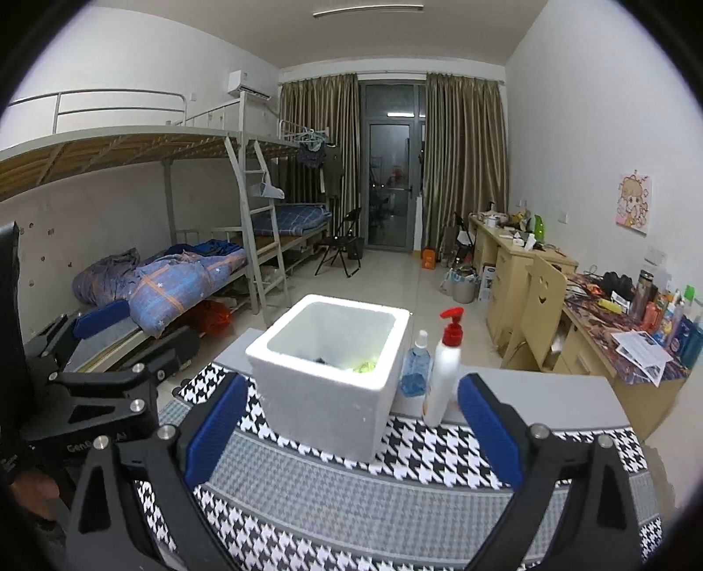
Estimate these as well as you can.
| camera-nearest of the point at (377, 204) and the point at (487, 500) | the point at (487, 500) |
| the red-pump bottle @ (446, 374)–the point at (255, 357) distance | 25 centimetres |
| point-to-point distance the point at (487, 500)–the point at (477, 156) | 379 centimetres |
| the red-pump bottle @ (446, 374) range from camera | 34 centimetres |
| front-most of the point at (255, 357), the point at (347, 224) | the point at (255, 357) |
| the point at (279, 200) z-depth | 382 centimetres |
